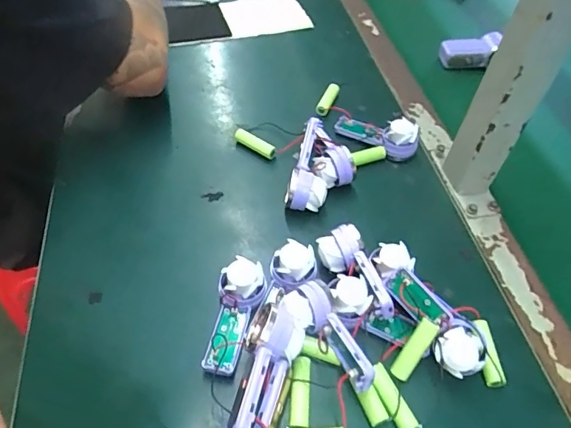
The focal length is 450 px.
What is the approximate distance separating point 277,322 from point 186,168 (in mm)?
237

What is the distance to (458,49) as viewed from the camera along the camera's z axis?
62.9 cm

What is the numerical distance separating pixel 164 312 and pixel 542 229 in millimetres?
461

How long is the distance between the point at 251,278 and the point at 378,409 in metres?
0.136

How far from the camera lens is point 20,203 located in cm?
63.9

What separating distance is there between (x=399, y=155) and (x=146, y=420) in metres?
0.358

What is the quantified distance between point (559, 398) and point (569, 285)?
276 millimetres

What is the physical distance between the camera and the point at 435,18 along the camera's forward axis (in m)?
0.913

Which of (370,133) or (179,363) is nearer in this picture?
(179,363)

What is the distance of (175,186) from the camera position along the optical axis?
0.475 metres

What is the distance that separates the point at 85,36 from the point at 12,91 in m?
0.100

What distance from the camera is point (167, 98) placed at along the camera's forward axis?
586 mm

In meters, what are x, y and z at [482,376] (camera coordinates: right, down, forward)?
(0.151, 0.125, 0.347)

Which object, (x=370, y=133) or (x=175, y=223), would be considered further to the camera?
(x=370, y=133)

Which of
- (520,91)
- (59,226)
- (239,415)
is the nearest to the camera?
(239,415)

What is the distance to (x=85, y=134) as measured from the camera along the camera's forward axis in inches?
22.01

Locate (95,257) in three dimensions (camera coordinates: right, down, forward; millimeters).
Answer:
(-176, 40, 418)

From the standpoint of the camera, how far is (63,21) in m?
0.406

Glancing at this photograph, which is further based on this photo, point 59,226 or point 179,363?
point 59,226

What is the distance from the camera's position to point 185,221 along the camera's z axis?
450 mm

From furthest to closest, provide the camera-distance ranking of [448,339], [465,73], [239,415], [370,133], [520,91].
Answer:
[465,73], [370,133], [520,91], [448,339], [239,415]

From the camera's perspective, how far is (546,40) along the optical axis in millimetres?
335

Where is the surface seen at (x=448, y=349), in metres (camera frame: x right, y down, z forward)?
(0.118, 0.098, 0.327)
